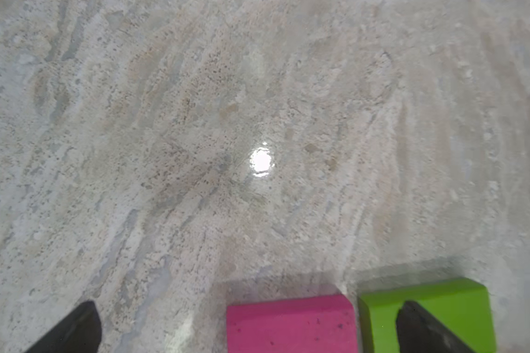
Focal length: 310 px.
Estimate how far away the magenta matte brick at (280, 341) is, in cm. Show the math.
True span ≈ 6.0 cm
Edge pixels: (228, 347), (356, 333)
Span in the image = sqrt((356 - 228)^2 + (347 - 333)^2) = 129 px
Depth = focal length * true span / span in the image = 310 * 6.0 / 129 = 14.4 cm
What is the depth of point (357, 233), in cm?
16.3
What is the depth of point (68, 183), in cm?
15.7
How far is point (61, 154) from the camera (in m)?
0.158
